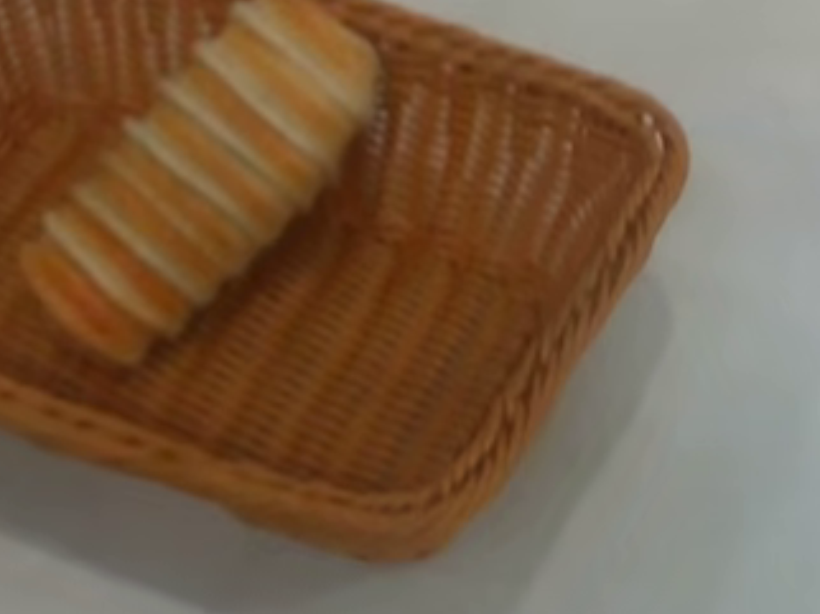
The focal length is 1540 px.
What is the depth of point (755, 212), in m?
0.612
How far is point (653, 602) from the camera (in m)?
0.525
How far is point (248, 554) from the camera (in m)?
0.529
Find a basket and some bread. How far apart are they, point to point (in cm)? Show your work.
Basket: pixel (482, 429), depth ≈ 44.4 cm
Bread: pixel (199, 174), depth ≈ 52.4 cm
Gap across the image ≈ 13.3 cm
Depth gap = 52.4 − 44.4 = 8.0 cm
Straight-line distance = √(gap across the image² + depth gap²) = √(13.3² + 8.0²) = 15.5 cm
